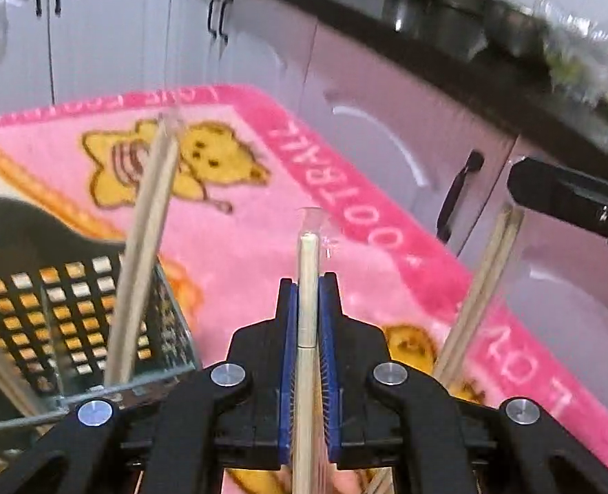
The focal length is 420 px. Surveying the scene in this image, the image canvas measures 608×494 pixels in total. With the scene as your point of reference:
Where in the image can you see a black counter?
(438, 29)

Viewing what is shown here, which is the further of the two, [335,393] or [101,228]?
[101,228]

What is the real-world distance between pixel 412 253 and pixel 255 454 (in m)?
0.370

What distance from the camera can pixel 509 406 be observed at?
0.229ft

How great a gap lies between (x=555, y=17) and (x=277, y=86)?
525mm

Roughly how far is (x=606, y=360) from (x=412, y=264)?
245mm

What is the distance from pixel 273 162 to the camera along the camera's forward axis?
504mm

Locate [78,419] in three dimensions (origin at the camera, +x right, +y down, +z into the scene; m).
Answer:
(-0.040, 0.033, 0.065)

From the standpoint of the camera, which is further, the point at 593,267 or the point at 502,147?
the point at 502,147

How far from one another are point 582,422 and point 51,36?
149.5 cm

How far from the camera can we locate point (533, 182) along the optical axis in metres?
0.135

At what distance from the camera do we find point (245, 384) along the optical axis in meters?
0.079

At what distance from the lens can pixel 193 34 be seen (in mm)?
1063

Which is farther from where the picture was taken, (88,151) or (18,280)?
(88,151)

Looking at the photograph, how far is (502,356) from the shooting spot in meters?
0.345

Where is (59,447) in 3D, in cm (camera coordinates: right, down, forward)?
(-4.1, 3.6, 5.8)

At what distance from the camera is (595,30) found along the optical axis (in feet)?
1.139

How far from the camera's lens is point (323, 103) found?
0.659 m
